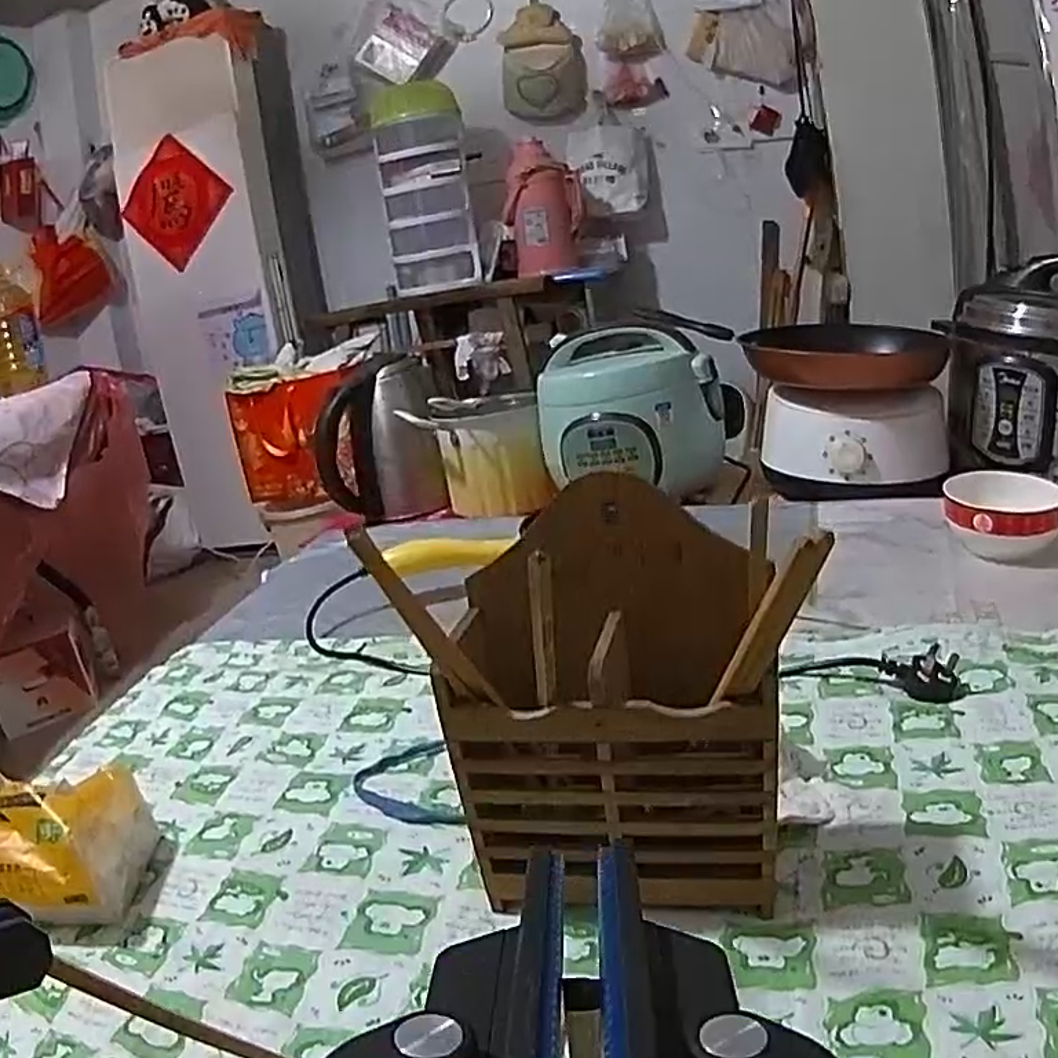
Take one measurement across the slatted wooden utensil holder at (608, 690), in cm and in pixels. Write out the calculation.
Real size ≈ 14.3 cm
Opposite edges: (433, 672), (777, 725)
Size in the image = √((777 - 433)² + (725 - 672)²) = 348 px
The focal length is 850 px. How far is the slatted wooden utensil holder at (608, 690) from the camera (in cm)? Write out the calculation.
Distance from the camera = focal length · real size / size in the image = 850 · 14.3 / 348 = 34.9 cm
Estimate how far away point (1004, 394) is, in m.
0.811
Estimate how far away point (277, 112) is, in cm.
213.3
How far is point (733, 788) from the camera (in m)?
0.354
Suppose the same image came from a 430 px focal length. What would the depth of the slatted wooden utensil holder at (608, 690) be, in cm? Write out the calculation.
Distance from the camera = focal length · real size / size in the image = 430 · 14.3 / 348 = 17.7 cm
